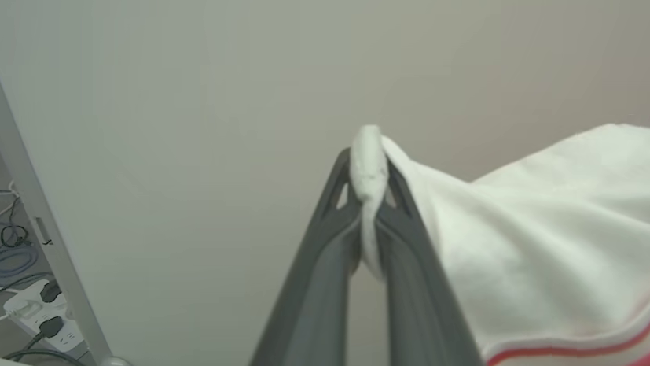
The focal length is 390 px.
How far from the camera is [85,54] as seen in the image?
288 millimetres

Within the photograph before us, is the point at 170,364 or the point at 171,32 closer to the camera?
the point at 171,32

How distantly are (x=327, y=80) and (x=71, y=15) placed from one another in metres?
0.193

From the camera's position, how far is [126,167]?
33.9cm

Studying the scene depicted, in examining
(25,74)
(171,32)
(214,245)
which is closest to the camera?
(171,32)

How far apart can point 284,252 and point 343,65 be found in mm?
187

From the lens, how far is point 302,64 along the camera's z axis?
10.85 inches

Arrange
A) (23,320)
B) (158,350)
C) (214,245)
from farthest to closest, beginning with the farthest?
(23,320) → (158,350) → (214,245)

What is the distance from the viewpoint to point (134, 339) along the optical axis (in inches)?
18.33

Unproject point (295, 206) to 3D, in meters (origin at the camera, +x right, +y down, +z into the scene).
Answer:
(-0.025, 0.020, 0.344)

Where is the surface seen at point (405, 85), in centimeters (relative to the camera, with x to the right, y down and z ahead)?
(6.0, -7.3, 27.7)

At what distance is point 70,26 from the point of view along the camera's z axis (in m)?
0.278

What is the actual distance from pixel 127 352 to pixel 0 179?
1.266 meters

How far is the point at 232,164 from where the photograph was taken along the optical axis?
327 mm

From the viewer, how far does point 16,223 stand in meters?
1.147

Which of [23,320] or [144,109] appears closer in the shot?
[144,109]

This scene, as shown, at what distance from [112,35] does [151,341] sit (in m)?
0.343

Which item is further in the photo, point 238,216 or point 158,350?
point 158,350

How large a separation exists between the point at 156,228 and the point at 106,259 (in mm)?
74

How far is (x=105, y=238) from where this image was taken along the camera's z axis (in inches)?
15.20

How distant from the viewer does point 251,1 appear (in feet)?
0.838

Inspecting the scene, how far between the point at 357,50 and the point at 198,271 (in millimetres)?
267

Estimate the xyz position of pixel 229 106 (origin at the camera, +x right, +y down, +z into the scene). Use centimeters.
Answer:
(-7.4, -6.0, 29.9)
